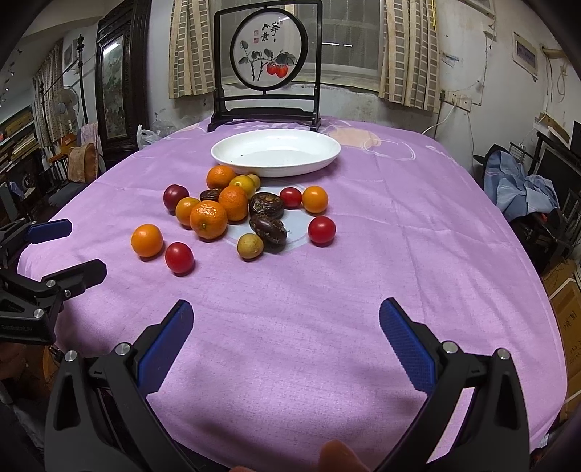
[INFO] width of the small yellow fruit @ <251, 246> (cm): 2.5
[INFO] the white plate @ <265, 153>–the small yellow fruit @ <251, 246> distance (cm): 30.4
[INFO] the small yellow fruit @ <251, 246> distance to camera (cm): 21.4
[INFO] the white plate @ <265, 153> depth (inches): 17.8
